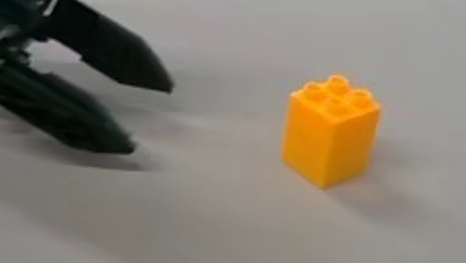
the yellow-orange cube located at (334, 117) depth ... 36.1 cm
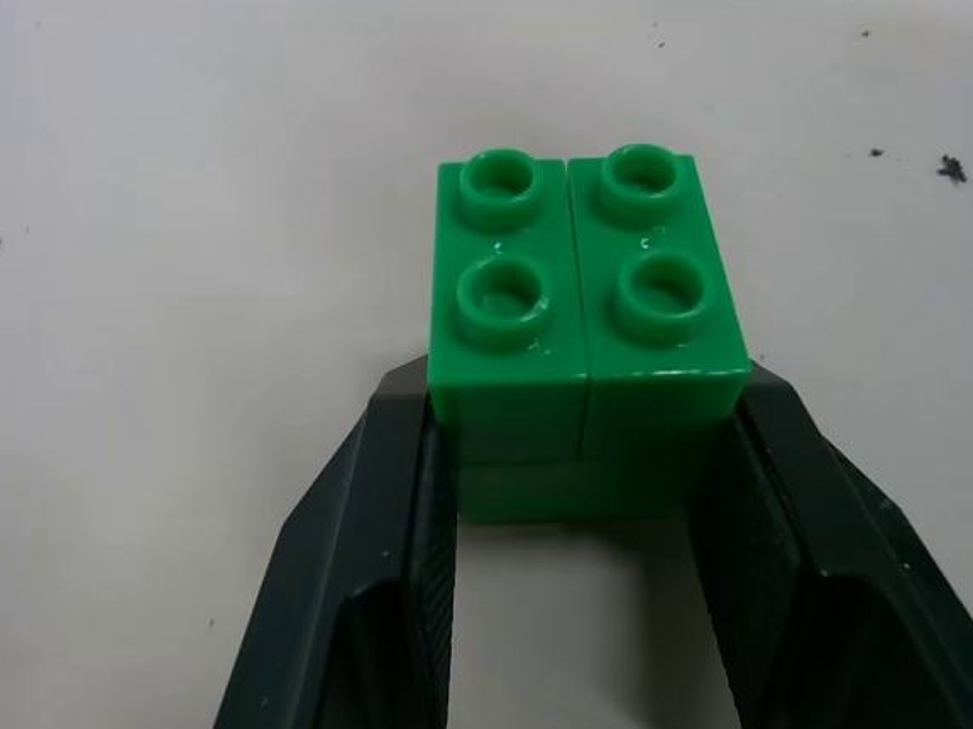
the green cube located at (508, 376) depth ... 6.9 cm
